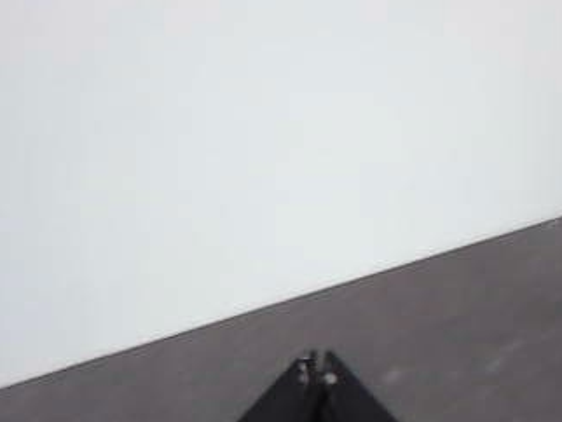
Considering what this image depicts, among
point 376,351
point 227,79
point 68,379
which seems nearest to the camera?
point 376,351

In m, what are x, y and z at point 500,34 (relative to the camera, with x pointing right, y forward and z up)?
(0.209, 0.750, 0.169)

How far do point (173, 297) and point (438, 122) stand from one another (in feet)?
1.047

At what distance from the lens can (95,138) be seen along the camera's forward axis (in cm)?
75.5

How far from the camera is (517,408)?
0.543m

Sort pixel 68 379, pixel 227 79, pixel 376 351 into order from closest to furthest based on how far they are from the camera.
1. pixel 376 351
2. pixel 227 79
3. pixel 68 379

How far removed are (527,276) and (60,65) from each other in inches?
18.40

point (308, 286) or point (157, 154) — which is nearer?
point (157, 154)

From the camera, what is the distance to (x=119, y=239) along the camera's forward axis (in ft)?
2.582

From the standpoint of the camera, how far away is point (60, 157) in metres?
0.758

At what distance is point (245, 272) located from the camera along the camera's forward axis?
80.8cm

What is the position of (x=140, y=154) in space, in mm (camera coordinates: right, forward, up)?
(-134, 762, 54)

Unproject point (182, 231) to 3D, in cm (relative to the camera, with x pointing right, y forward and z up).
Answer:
(-9.7, 78.8, -2.0)

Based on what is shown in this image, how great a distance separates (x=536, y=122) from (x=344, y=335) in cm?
29.0

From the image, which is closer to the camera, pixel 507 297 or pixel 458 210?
pixel 507 297

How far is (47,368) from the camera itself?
2.711ft

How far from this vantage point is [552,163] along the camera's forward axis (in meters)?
0.796

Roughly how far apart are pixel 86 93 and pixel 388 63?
0.283m

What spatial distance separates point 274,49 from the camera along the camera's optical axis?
0.742m

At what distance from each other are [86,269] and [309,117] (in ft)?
0.876

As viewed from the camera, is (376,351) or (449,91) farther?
(449,91)

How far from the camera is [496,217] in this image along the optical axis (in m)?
0.810

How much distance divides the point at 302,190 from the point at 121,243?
0.186 metres
